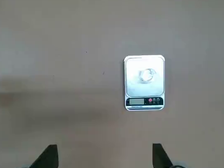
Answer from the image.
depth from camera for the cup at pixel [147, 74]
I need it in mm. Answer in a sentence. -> The depth of the cup at pixel [147, 74] is 573 mm.
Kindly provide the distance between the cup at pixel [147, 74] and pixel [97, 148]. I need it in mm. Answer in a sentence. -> The actual distance between the cup at pixel [147, 74] and pixel [97, 148] is close to 350 mm.
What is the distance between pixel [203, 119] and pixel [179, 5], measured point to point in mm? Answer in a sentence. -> The straight-line distance between pixel [203, 119] and pixel [179, 5] is 436 mm.
